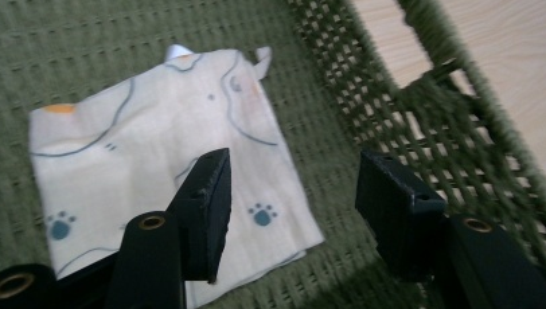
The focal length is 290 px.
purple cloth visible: false
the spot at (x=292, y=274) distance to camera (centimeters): 20.1
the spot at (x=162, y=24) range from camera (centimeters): 22.5
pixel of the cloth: (x=151, y=159)
